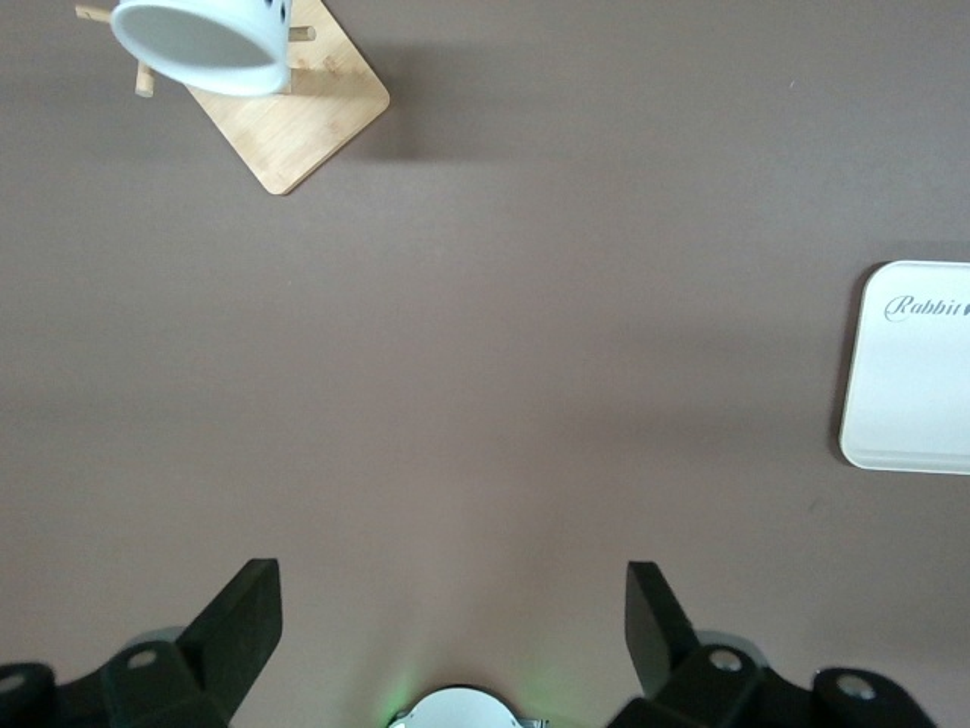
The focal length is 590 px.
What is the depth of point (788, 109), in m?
0.57
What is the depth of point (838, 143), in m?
0.57
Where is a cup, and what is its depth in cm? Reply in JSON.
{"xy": [206, 53], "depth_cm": 35.6}
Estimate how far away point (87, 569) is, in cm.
71.8
